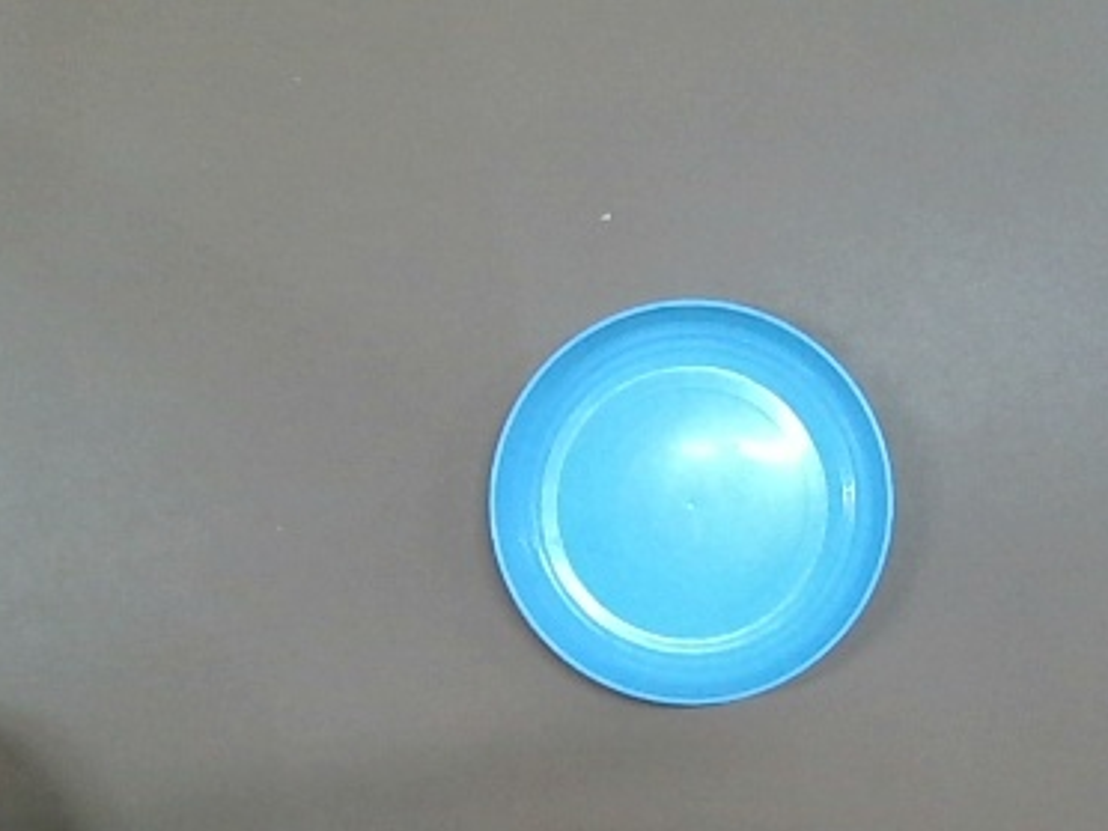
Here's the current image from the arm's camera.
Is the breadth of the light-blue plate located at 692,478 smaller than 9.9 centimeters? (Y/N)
N
